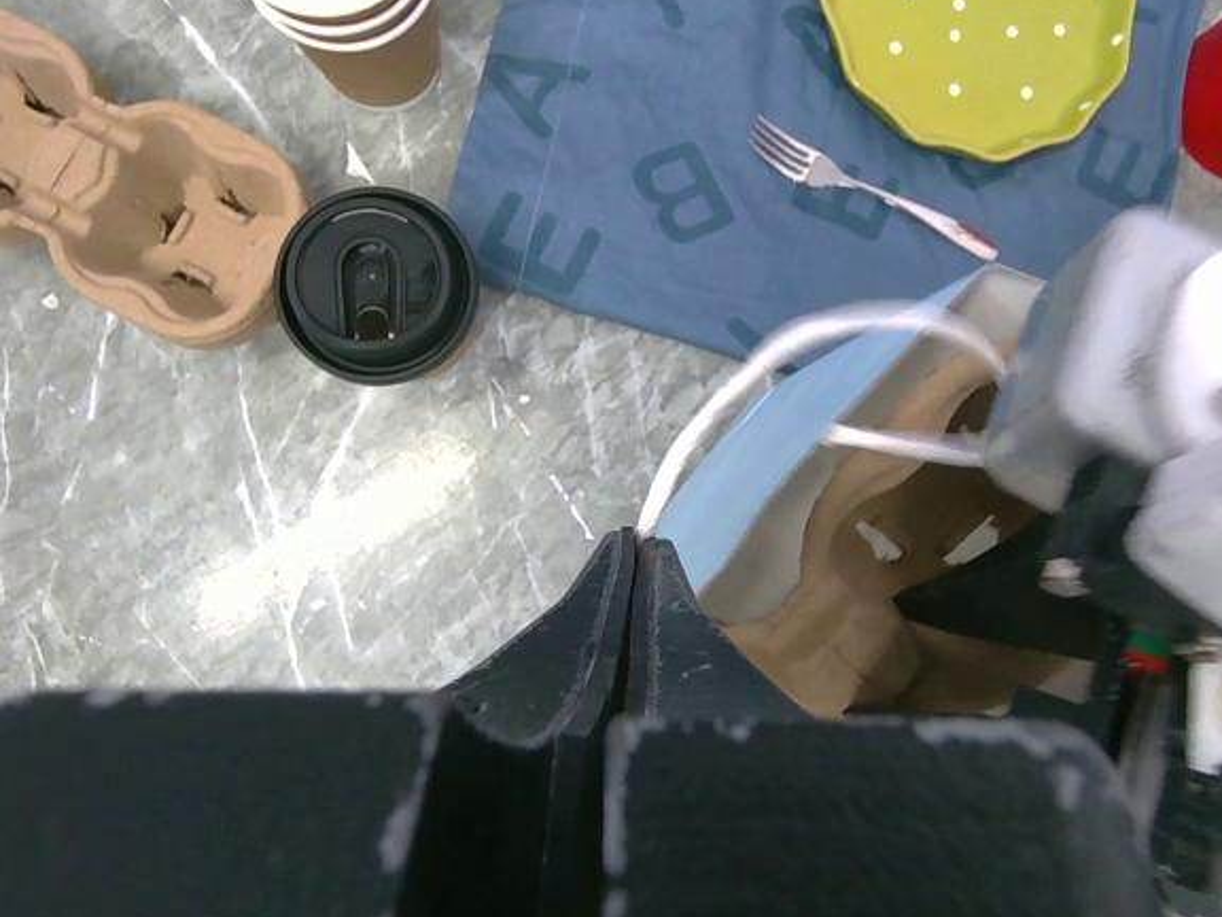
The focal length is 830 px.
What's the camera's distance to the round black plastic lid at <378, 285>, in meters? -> 0.362 m.
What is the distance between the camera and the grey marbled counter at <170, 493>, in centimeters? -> 44.3 cm.
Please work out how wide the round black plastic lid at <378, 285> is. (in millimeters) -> 88 mm.
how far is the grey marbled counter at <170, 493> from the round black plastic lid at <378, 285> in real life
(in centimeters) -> 18.8 cm.
